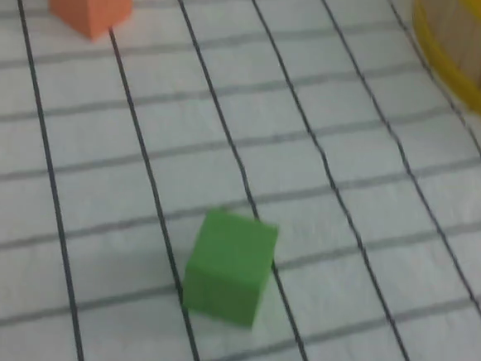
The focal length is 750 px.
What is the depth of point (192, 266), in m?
0.34
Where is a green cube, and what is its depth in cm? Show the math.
Pixel: (230, 262)
Opposite edges: (213, 316), (245, 218)
Span in pixels = √((245 - 213)² + (316 - 218)²) = 103 px
Real span ≈ 4.9 cm
Distance = focal length × real span / span in pixels = 750 × 4.9 / 103 = 35.7 cm
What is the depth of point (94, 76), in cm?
44.3
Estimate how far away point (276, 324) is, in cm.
36.1
